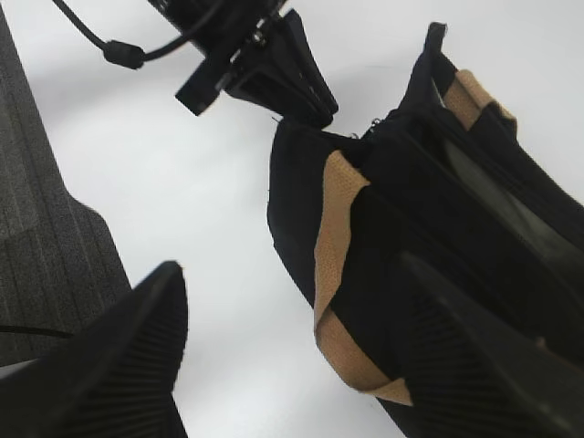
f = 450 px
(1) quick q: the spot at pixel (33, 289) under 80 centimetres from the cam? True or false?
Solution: false
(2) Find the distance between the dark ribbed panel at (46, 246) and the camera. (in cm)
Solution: 135.9 centimetres
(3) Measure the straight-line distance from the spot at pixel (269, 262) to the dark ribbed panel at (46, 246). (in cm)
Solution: 119.6 centimetres
